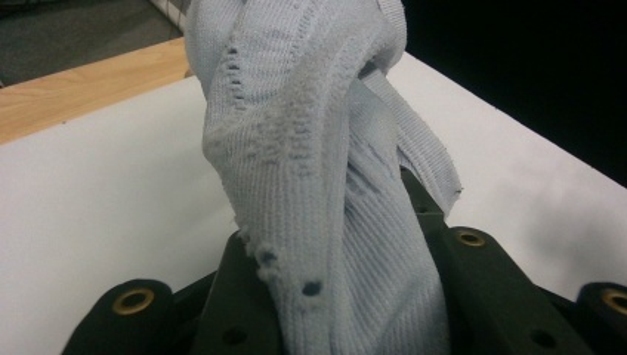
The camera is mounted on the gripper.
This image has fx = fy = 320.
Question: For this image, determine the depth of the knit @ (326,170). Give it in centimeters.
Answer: 7.0 centimeters

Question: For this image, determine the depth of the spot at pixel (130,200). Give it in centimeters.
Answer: 24.2 centimeters

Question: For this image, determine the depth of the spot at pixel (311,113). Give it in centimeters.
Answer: 7.0 centimeters

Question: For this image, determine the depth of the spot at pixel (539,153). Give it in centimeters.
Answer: 37.3 centimeters

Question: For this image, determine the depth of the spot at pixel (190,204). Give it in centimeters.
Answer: 25.0 centimeters

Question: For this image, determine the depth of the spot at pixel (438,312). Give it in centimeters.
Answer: 6.6 centimeters

